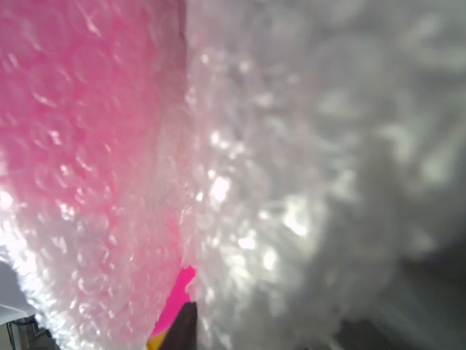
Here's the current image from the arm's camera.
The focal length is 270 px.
1. What's the straight-line gap from fingertip to the bubble wrap at (15, 124)? (Unit: millimeters) Just the number.
84
